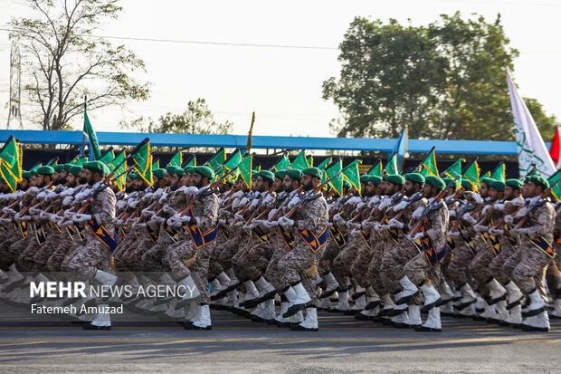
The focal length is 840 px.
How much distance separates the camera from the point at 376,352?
9.32 metres

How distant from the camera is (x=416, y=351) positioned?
948 centimetres

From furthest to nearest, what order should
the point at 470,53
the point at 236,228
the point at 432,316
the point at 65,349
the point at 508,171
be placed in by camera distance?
the point at 470,53 → the point at 508,171 → the point at 236,228 → the point at 432,316 → the point at 65,349

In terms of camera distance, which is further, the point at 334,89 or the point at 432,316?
the point at 334,89

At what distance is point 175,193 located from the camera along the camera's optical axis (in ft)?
37.7

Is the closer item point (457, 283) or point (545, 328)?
point (545, 328)

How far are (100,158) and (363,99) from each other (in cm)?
2411

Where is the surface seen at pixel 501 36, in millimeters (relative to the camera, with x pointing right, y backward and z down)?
(9886, -37469, -6712)

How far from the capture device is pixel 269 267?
11.5m

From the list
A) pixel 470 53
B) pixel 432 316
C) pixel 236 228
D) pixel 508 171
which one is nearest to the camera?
pixel 432 316

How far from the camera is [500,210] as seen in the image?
41.7 feet

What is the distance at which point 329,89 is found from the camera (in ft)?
123

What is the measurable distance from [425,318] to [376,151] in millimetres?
15494

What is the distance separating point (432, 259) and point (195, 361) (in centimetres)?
445

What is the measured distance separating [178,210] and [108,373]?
4.21m

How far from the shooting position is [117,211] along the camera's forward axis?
1376 centimetres

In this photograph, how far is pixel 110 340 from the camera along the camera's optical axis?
939cm

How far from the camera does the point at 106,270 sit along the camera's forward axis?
10.5m

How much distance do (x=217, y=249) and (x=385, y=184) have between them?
2.94 m

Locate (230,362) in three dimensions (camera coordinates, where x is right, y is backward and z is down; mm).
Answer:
(-495, -8266, 1730)

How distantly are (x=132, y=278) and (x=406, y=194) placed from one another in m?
4.37

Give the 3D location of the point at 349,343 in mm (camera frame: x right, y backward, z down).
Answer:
(820, -9938, 1855)

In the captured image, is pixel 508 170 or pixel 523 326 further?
pixel 508 170
